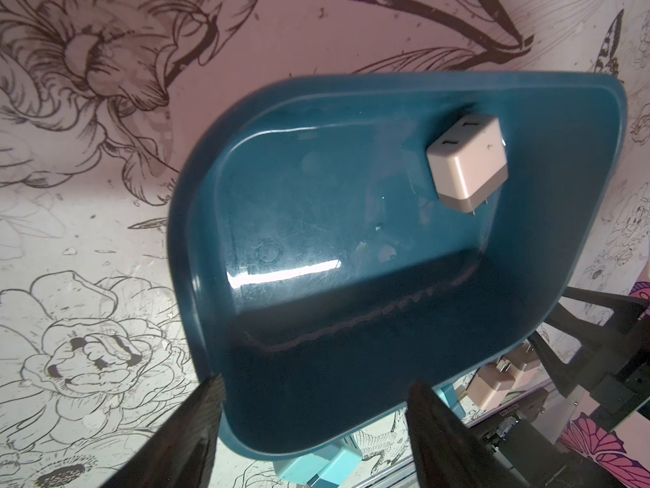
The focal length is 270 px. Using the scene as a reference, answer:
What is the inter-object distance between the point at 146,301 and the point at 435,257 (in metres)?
0.203

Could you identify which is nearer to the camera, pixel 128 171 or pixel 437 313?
pixel 128 171

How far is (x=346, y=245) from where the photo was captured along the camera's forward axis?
183 mm

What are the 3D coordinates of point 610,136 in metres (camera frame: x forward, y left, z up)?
(0.158, -0.161, 0.057)

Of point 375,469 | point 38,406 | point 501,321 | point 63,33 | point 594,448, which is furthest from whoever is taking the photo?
point 594,448

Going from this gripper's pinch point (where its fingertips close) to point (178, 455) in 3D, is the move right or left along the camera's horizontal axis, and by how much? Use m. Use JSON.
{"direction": "left", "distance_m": 0.033}

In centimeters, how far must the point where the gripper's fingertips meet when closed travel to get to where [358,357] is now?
9.6

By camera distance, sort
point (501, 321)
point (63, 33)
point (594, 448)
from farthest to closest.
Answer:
point (594, 448), point (501, 321), point (63, 33)

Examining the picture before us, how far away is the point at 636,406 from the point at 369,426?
0.212 metres

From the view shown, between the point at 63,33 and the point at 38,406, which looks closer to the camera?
the point at 63,33

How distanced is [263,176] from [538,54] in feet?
0.705

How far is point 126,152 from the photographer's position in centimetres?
11.8

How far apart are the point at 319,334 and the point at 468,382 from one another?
10.61 inches

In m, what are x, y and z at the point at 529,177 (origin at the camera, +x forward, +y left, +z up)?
(0.202, -0.147, 0.045)

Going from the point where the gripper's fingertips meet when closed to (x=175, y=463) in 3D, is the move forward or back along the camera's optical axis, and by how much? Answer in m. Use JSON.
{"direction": "back", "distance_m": 0.031}

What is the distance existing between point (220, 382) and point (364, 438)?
0.266 m

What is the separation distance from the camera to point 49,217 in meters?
0.115

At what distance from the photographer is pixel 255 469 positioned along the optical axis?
9.46 inches

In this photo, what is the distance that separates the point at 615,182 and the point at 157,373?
482 millimetres

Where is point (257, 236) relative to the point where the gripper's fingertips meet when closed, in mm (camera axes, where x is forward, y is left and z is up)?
(58, 36, 53)

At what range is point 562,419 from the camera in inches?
24.71

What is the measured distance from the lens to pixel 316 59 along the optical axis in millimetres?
137

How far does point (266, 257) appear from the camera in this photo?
16.1cm

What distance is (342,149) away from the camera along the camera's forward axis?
0.513ft

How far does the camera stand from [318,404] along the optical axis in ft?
0.529

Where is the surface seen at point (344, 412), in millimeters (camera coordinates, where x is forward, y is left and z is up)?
(160, -11, -91)

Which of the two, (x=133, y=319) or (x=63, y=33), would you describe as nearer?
(x=63, y=33)
